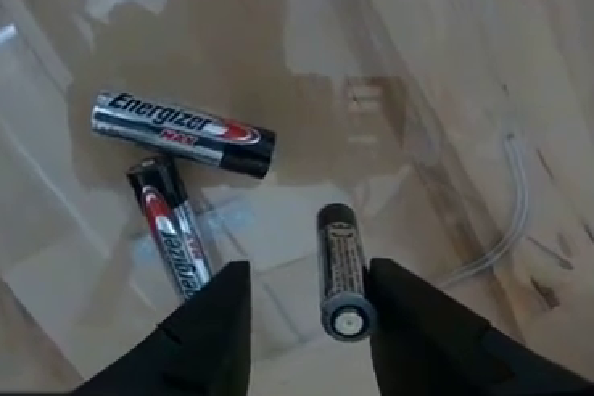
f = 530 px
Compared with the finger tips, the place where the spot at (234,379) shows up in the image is lower.
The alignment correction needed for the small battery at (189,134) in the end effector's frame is 2.7 cm left and 2.1 cm up.
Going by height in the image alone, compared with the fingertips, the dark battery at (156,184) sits higher.
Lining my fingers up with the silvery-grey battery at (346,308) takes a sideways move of 0.6 cm right.
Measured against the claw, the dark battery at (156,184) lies left.
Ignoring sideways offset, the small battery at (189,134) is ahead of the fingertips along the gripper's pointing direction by 3.8 cm.
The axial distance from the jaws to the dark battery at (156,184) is 4.6 cm.
